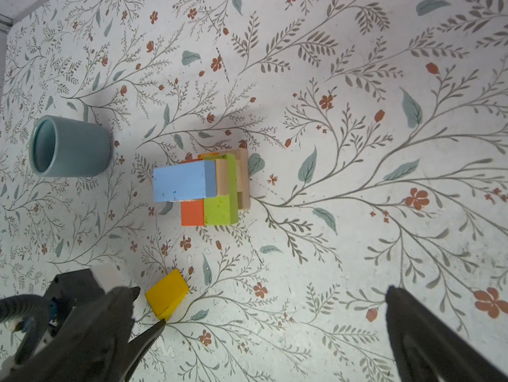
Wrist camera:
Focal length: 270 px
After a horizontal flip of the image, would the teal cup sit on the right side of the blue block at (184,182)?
Yes
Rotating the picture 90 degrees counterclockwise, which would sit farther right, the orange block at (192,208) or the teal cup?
The orange block
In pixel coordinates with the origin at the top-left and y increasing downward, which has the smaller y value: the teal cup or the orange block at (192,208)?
The teal cup
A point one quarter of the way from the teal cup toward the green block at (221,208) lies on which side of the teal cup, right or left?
Right
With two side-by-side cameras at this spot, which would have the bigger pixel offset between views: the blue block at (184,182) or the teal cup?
The blue block
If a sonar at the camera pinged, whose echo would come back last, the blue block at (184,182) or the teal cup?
The teal cup
